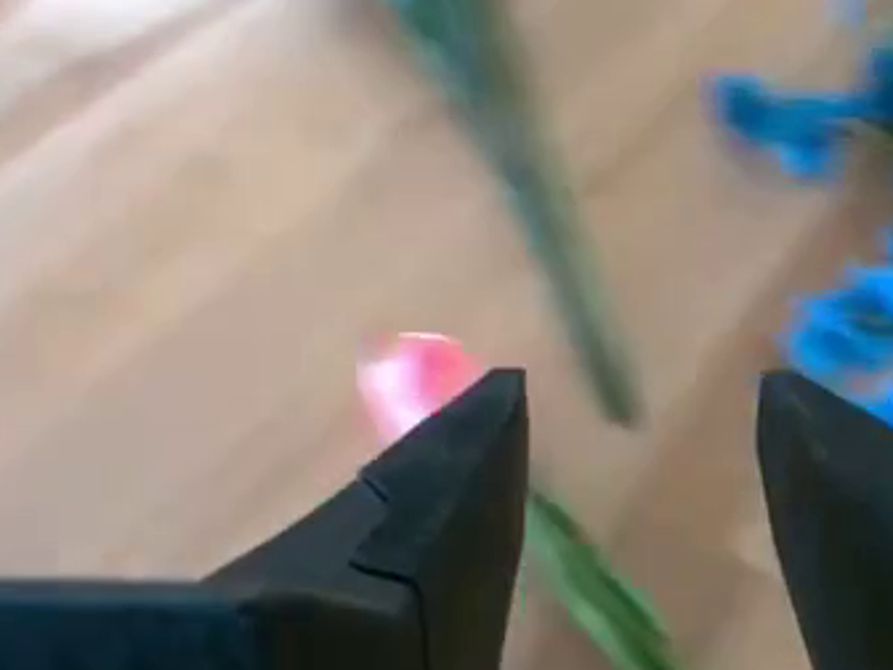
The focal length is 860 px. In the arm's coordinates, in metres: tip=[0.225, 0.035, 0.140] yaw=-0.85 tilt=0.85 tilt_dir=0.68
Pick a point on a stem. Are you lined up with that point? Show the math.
Stem: at (609, 604)
Spot straight below the gripper: (586, 594)
Error right in the picture ≈ 0.007 m
Error up in the picture ≈ -0.003 m
Picture right, in the arm's axes = (cos(yaw), sin(yaw)) = (cos(-0.85), sin(-0.85)) = (0.660, -0.751)
Picture up, in the arm's axes = (-sin(yaw), cos(yaw)) = (0.751, 0.660)
Move = error right × picture right + error up × picture up = 0.007 × (0.660, -0.751) + (-0.003) × (0.751, 0.660) = (0.002, -0.007) m
Target = tip + move = (0.225, 0.035) + (0.002, -0.007) = (0.227, 0.028) m
Distance to move = √(0.002² + (-0.007)²) = 0.007 m
Lined up (within 0.02 m)? 0.007 < 0.02, so yes
